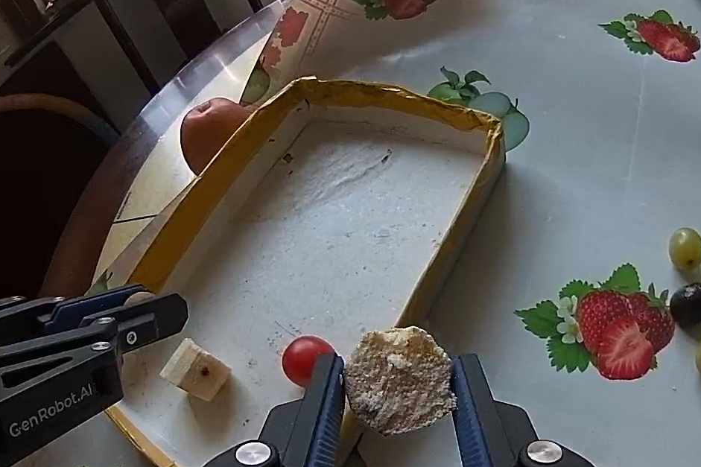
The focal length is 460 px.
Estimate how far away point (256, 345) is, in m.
0.287
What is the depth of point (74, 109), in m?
1.025
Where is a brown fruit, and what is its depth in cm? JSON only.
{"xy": [214, 120], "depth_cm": 35.4}
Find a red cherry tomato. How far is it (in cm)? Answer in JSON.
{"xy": [301, 355], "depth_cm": 24.7}
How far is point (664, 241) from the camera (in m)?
0.261
